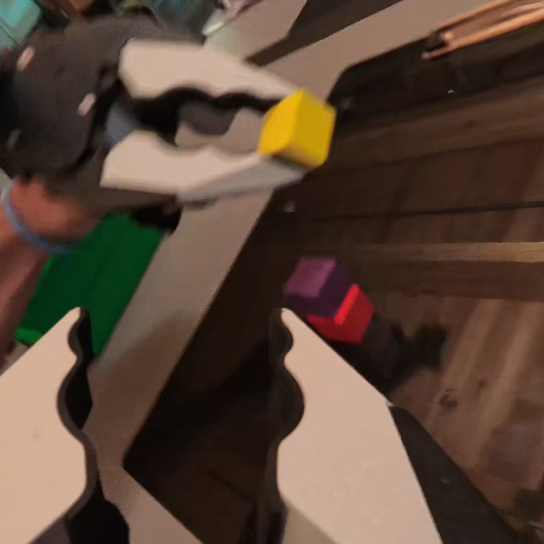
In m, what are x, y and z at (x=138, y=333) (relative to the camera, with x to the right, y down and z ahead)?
(-0.141, 0.066, 0.418)

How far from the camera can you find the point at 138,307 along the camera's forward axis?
1.470 feet

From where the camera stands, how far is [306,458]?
0.076 m

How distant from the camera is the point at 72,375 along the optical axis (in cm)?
9.0

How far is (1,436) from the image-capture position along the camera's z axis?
6.9 centimetres

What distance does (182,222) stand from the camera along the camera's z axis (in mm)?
503

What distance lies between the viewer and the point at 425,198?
0.315 m

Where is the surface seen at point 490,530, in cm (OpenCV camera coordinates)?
(3.4, 4.1, 6.8)

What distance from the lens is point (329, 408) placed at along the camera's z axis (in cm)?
9.1

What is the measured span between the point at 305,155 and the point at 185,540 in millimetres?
235

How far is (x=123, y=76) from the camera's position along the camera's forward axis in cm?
22.6

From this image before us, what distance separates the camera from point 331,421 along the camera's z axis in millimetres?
87

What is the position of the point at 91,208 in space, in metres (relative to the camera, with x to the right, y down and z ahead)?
(-0.096, -0.032, 0.215)
